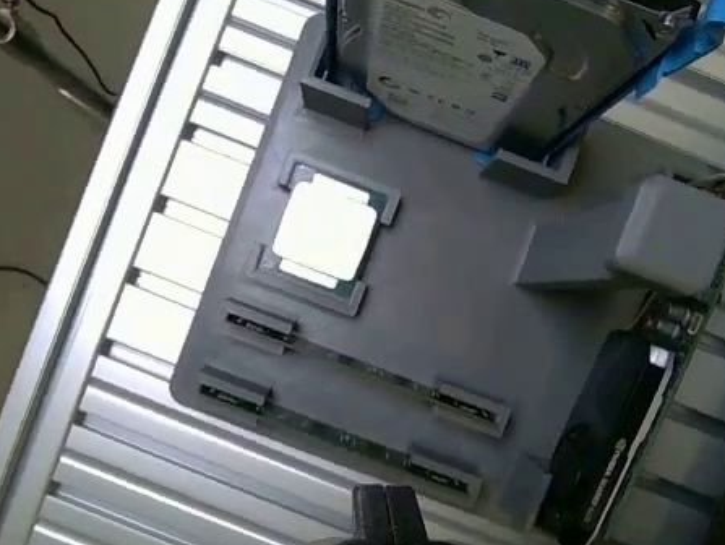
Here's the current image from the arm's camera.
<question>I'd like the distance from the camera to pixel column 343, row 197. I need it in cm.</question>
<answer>About 30.9 centimetres from the camera.</answer>
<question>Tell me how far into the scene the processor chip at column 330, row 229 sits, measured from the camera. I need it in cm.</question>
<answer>The camera is 30.7 centimetres from the processor chip at column 330, row 229.</answer>
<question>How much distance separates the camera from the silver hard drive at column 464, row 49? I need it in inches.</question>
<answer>Close to 9.0 inches.</answer>
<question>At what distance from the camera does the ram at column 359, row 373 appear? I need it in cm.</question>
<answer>The ram at column 359, row 373 sits about 31.8 centimetres away.</answer>
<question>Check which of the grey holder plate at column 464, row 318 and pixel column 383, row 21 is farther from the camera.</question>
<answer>My answer is the grey holder plate at column 464, row 318.</answer>
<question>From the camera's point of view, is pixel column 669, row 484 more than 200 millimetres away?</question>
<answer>yes</answer>
